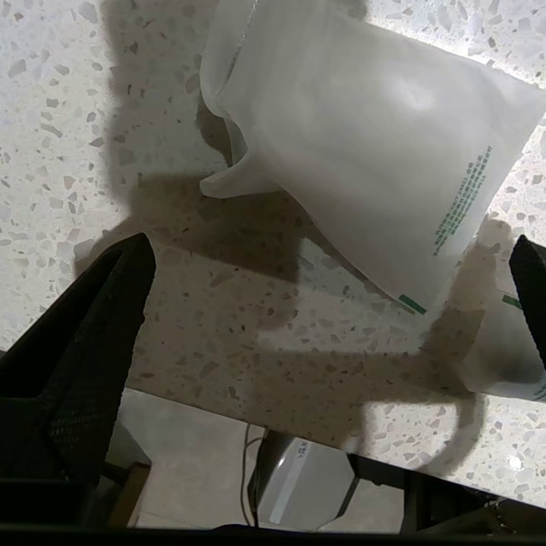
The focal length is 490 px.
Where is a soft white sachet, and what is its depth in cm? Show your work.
Pixel: (368, 158)
Edges: (204, 52), (489, 204)
Span in the image = sqrt((489 - 204)**2 + (204 - 52)**2) = 323 px
Physical span ~ 8.2 cm
Depth = focal length * physical span / span in the image = 490 * 8.2 / 323 = 12.4 cm
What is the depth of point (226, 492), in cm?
138.1
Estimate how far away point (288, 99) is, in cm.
10.6
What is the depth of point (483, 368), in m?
0.144
